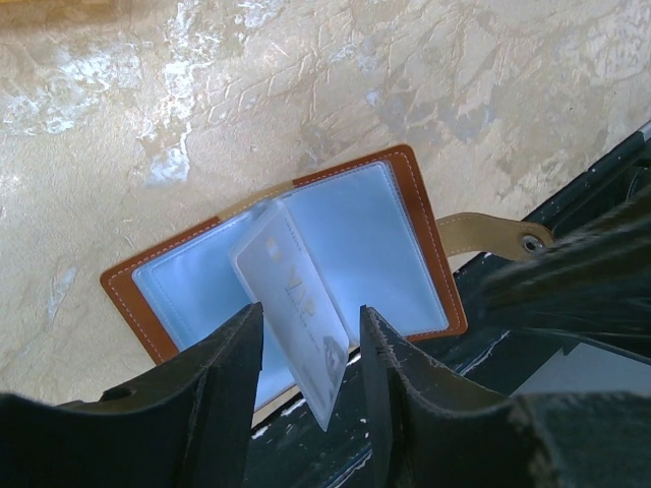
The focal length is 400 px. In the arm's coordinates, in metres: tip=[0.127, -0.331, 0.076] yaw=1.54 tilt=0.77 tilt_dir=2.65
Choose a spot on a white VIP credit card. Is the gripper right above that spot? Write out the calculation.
White VIP credit card: at (275, 268)
Where the gripper would land: (290, 296)
Gap right in the image ≈ -0.006 m
Gap up in the image ≈ 0.013 m
Image right, in the arm's axes = (cos(yaw), sin(yaw)) = (cos(1.54), sin(1.54)) = (0.031, 1.000)
Image up, in the arm's axes = (-sin(yaw), cos(yaw)) = (-1.000, 0.031)
Move = gap right * image right + gap up * image up = -0.006 * (0.031, 1.000) + 0.013 * (-1.000, 0.031) = (-0.013, -0.006) m
Goal = tip + move = (0.127, -0.331) + (-0.013, -0.006) = (0.114, -0.337) m
Distance to move = sqrt((-0.013)^2 + (-0.006)^2) = 0.014 m
Lined up (within 0.02 m)? 0.014 < 0.02, so yes
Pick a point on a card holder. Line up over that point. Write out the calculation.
Card holder: at (362, 216)
Where the gripper would land: (290, 296)
Gap right in the image ≈ 0.036 m
Gap up in the image ≈ 0.033 m
Image right, in the arm's axes = (cos(yaw), sin(yaw)) = (cos(1.54), sin(1.54)) = (0.031, 1.000)
Image up, in the arm's axes = (-sin(yaw), cos(yaw)) = (-1.000, 0.031)
Move = gap right * image right + gap up * image up = 0.036 * (0.031, 1.000) + 0.033 * (-1.000, 0.031) = (-0.032, 0.037) m
Goal = tip + move = (0.127, -0.331) + (-0.032, 0.037) = (0.095, -0.294) m
Distance to move = sqrt((-0.032)^2 + 0.037^2) = 0.049 m
Already lined up (within 0.02 m)? 0.049 >= 0.02, so no
